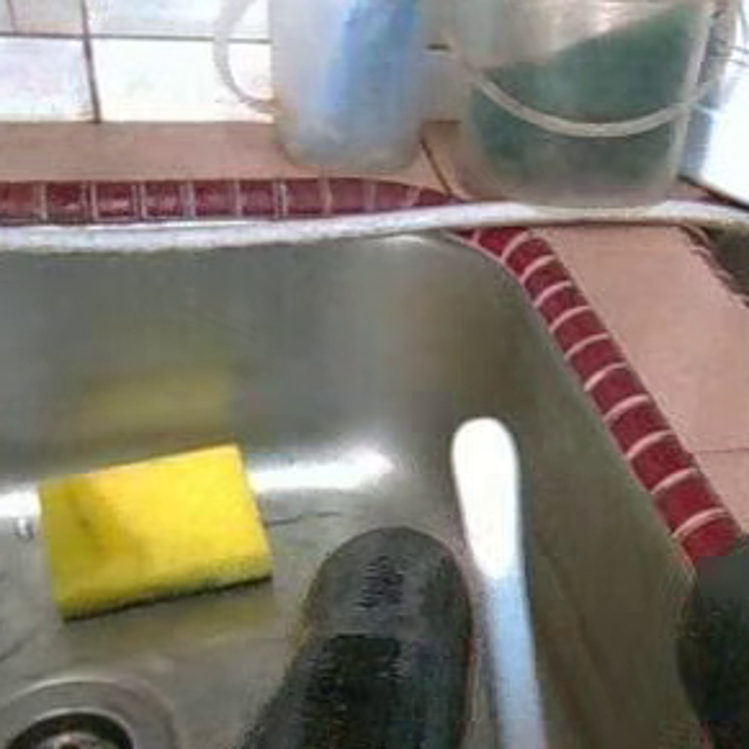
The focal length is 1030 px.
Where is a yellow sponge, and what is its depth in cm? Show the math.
Pixel: (166, 526)
Edges: (47, 552), (256, 508)
Span in the image = √((256 - 47)² + (552 - 508)²) = 214 px
Real span ≈ 9.2 cm
Distance from the camera = focal length · real span / span in the image = 1030 · 9.2 / 214 = 44.3 cm
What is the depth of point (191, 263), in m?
0.43
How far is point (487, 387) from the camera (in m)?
0.46
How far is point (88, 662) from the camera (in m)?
0.44
